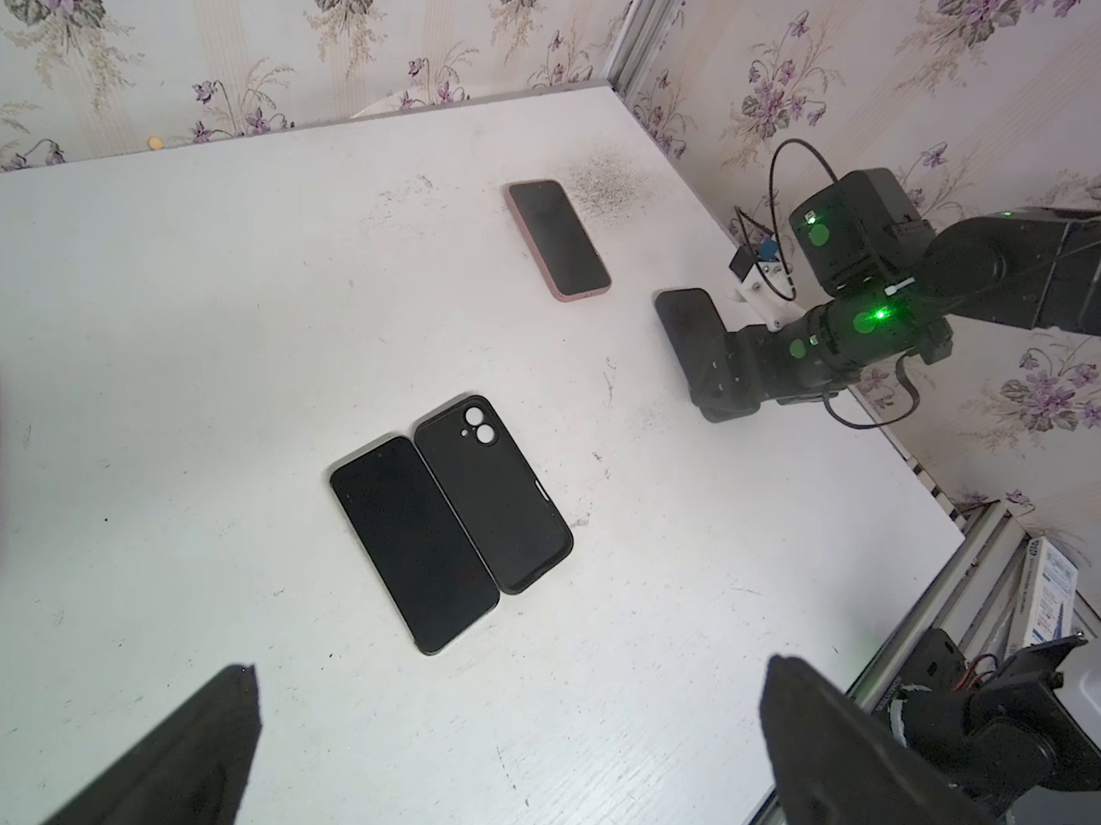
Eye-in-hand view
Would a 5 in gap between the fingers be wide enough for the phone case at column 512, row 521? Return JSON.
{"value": true}
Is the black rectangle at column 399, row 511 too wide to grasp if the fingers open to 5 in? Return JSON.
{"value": false}
